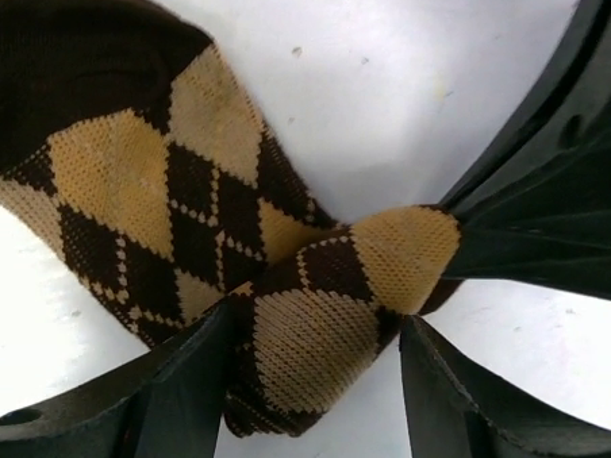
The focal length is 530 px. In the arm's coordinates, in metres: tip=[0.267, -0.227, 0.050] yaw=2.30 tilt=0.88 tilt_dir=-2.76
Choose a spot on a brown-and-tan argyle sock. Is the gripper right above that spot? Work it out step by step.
Brown-and-tan argyle sock: pixel (92, 108)
Spot straight below the gripper: (314, 324)
Gap right in the picture ≈ -0.058 m
Gap up in the picture ≈ 0.061 m
Picture right, in the arm's axes = (cos(yaw), sin(yaw)) = (cos(2.30), sin(2.30)) = (-0.666, 0.746)
Picture up, in the arm's axes = (-sin(yaw), cos(yaw)) = (-0.746, -0.666)
Move = gap right · picture right + gap up · picture up = -0.058 · (-0.666, 0.746) + 0.061 · (-0.746, -0.666) = (-0.007, -0.084) m
New position = tip + move = (0.267, -0.227) + (-0.007, -0.084) = (0.260, -0.311) m
Distance to move = √((-0.007)² + (-0.084)²) = 0.084 m
Lined up (within 0.02 m)? 0.084 ≥ 0.02, so no
